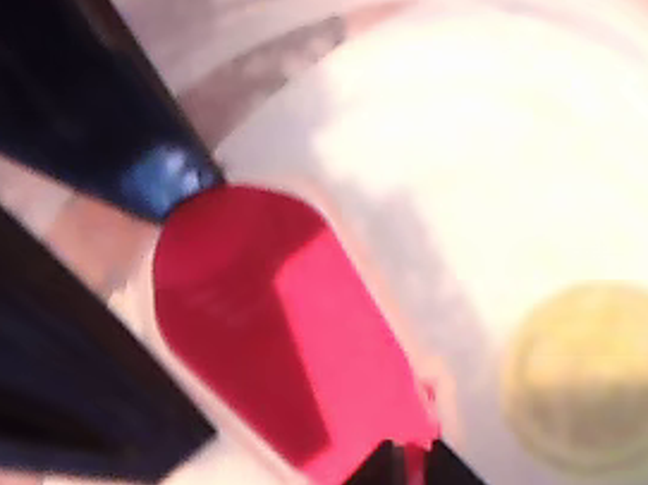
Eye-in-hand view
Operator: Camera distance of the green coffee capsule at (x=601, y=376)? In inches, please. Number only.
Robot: 7.3
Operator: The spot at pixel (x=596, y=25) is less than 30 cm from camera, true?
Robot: Yep.
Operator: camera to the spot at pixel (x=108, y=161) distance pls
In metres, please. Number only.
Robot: 0.164
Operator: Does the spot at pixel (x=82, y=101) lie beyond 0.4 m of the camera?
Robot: Nope.
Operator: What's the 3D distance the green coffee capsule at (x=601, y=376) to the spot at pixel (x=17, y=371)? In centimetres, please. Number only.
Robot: 10.9
